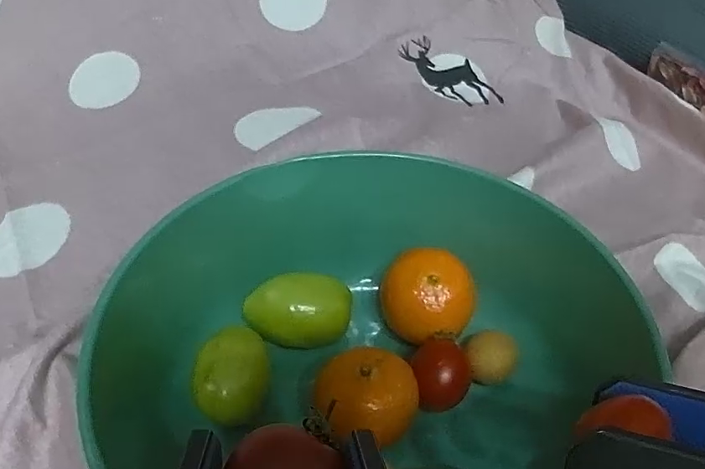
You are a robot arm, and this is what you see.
Which side of the image would the teal green bowl at 328,213 move toward on its way to the dark red tomato at 439,364, the left or the right?
Answer:
Right
Taking the green fruit at 299,307 as reference, does the dark red tomato at 439,364 lie to the right or left of it in the picture?
Answer:
Right
Hey, can you tell me if the green fruit at 299,307 is narrower than 5.2 cm?
Answer:
Yes
In this photo, which way must the green fruit at 299,307 travel vertically to reach the teal green bowl at 328,213: up or down?
Answer:
Up
Should the dark red tomato at 439,364 go down or up in the frame in order to reach the teal green bowl at 328,213?
Answer:
Up
